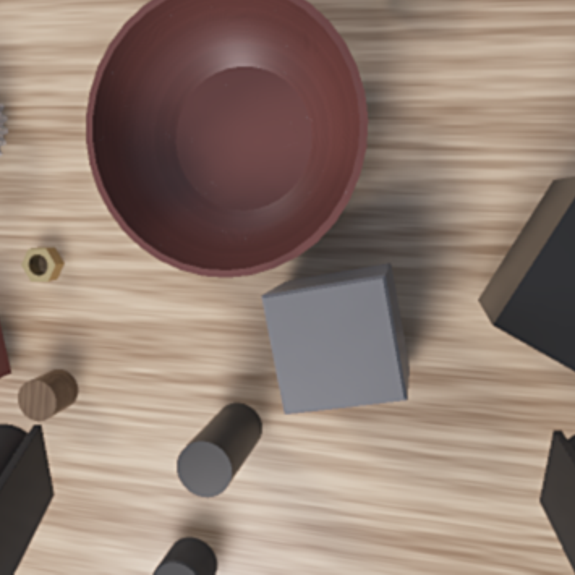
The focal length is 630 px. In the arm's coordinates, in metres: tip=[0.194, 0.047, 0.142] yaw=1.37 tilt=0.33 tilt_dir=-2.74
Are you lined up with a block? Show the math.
Block: at (337, 340)
Spot straight below the gripper: (348, 351)
Offset right in the image ~ -0.005 m
Offset up in the image ~ 0.004 m
Image right, in the arm's axes = (cos(yaw), sin(yaw)) = (cos(1.37), sin(1.37)) = (0.199, 0.980)
Image up, in the arm's axes = (-sin(yaw), cos(yaw)) = (-0.980, 0.199)
Move = offset right * image right + offset up * image up = -0.005 * (0.199, 0.980) + 0.004 * (-0.980, 0.199) = (-0.005, -0.004) m
Target = tip + move = (0.194, 0.047) + (-0.005, -0.004) = (0.189, 0.043) m
Length of the move = sqrt((-0.005)**2 + (-0.004)**2) = 0.006 m
Lined up (within 0.02 m)? 0.006 < 0.02, so yes
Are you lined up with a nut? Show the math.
Nut: at (34, 268)
Spot straight below the gripper: (348, 351)
Offset right in the image ~ -0.159 m
Offset up in the image ~ 0.023 m
Image right, in the arm's axes = (cos(yaw), sin(yaw)) = (cos(1.37), sin(1.37)) = (0.199, 0.980)
Image up, in the arm's axes = (-sin(yaw), cos(yaw)) = (-0.980, 0.199)
Move = offset right * image right + offset up * image up = -0.159 * (0.199, 0.980) + 0.023 * (-0.980, 0.199) = (-0.054, -0.151) m
Target = tip + move = (0.194, 0.047) + (-0.054, -0.151) = (0.140, -0.104) m
Length of the move = sqrt((-0.054)**2 + (-0.151)**2) = 0.160 m
Lined up (within 0.02 m)? 0.160 >= 0.02, so no
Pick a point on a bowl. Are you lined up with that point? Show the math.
Bowl: at (225, 130)
Spot straight below the gripper: (348, 351)
Offset right in the image ~ -0.061 m
Offset up in the image ~ 0.087 m
Image right, in the arm's axes = (cos(yaw), sin(yaw)) = (cos(1.37), sin(1.37)) = (0.199, 0.980)
Image up, in the arm's axes = (-sin(yaw), cos(yaw)) = (-0.980, 0.199)
Move = offset right * image right + offset up * image up = -0.061 * (0.199, 0.980) + 0.087 * (-0.980, 0.199) = (-0.097, -0.042) m
Target = tip + move = (0.194, 0.047) + (-0.097, -0.042) = (0.097, 0.005) m
Length of the move = sqrt((-0.097)**2 + (-0.042)**2) = 0.106 m
Lined up (within 0.02 m)? 0.106 >= 0.02, so no
